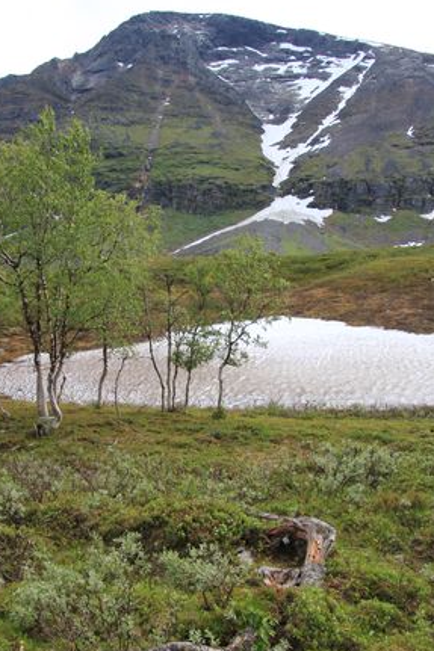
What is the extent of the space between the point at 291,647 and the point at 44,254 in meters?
22.1

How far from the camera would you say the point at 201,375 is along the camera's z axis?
53509 millimetres

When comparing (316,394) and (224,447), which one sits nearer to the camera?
(224,447)

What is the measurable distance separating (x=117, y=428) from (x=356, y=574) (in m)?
22.4

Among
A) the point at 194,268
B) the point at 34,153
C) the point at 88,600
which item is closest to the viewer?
the point at 88,600

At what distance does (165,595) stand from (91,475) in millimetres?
9909

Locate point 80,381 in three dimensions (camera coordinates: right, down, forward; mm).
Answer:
(-13248, 5434, 56101)

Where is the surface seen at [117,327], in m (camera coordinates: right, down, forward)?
(-6.85, 0.10, 39.54)

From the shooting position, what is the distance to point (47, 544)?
13.4 meters

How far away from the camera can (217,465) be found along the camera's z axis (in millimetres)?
23102

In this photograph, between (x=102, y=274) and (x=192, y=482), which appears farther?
(x=102, y=274)

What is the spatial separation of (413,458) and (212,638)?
15.3 meters

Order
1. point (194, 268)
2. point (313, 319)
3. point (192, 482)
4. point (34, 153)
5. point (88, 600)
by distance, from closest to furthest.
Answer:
point (88, 600), point (192, 482), point (34, 153), point (194, 268), point (313, 319)

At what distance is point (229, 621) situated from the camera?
31.6 ft

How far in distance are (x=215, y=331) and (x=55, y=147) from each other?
54.3 feet

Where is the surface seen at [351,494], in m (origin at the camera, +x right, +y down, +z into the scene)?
(3.90, 4.91, 16.91)

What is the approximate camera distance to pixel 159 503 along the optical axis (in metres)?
14.7

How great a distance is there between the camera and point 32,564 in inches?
478

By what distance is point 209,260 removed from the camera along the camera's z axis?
124 ft

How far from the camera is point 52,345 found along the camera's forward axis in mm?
29417

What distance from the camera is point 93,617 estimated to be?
30.6 ft

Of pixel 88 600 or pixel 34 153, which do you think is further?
pixel 34 153

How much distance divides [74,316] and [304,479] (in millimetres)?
16448
